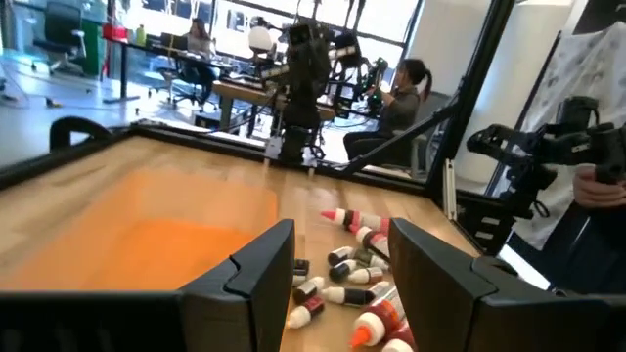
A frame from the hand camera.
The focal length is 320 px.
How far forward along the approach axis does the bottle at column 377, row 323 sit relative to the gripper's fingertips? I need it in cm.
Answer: 14.4 centimeters more.
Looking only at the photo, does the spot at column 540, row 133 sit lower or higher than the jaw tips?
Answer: The spot at column 540, row 133 is higher in the photo.
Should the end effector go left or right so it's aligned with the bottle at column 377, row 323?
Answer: I'd say right.
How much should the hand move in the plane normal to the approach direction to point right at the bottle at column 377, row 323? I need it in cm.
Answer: The gripper should go 4.9 centimeters right and 18.0 centimeters down.
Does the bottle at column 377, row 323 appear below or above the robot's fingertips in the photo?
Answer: The bottle at column 377, row 323 appears below the robot's fingertips in the photo.
